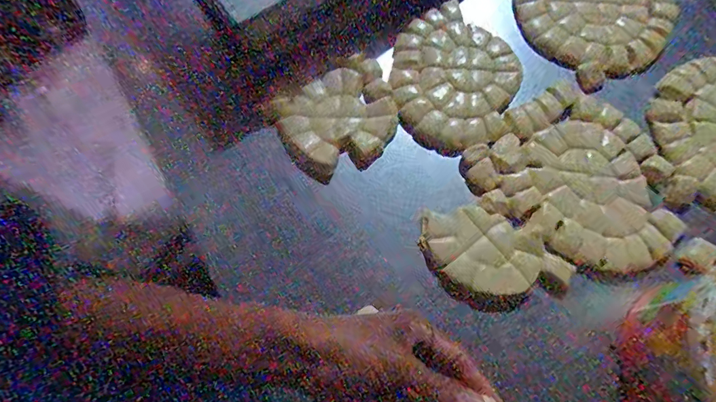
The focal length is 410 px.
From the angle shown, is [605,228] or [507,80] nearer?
[605,228]

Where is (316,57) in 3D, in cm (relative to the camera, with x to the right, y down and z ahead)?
(-6.0, -20.6, 58.7)

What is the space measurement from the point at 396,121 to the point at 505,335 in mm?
318

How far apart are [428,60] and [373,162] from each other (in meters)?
0.187

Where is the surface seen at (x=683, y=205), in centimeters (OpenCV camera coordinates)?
(43.1, 0.6, 54.3)

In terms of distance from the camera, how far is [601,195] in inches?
21.69

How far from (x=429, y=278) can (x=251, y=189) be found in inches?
9.71

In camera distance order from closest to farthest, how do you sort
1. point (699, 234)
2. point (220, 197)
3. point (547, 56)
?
1. point (220, 197)
2. point (699, 234)
3. point (547, 56)

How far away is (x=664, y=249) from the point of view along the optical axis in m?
0.521

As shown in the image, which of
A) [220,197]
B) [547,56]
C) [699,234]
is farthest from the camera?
[547,56]

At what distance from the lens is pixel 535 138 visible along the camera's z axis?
22.69 inches

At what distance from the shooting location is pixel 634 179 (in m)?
0.559

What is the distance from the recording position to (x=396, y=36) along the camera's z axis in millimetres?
645

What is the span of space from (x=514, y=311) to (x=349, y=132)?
32.1 cm

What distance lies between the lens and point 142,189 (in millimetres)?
408

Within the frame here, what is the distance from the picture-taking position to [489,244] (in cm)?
53.3

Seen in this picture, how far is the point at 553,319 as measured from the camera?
0.493 metres

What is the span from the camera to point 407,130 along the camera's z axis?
1.936ft

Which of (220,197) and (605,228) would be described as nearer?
(220,197)

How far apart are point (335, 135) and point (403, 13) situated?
229 millimetres

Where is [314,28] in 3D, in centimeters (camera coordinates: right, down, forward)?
(-6.0, -23.9, 57.0)

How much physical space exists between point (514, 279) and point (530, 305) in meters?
0.036

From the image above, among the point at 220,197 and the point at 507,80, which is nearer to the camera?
the point at 220,197
